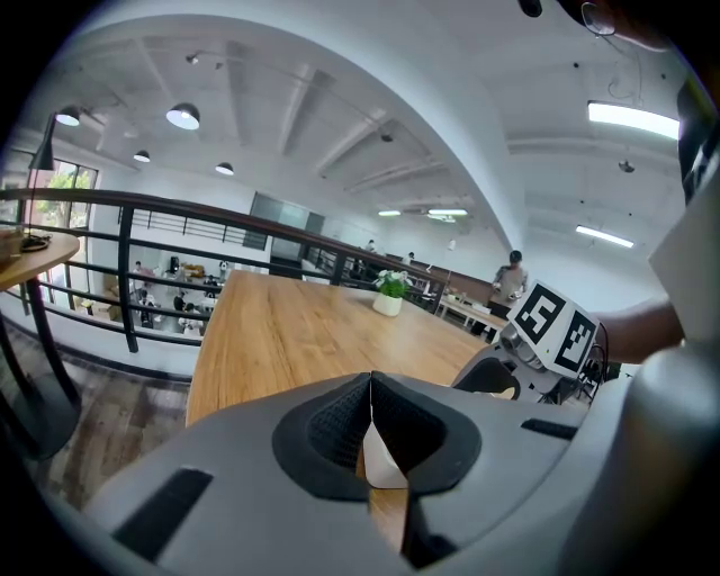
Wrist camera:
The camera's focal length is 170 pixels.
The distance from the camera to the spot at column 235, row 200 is 4.44 m.
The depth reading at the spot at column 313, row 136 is 3.49 m.
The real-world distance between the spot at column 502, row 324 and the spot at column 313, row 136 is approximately 5.61 m.
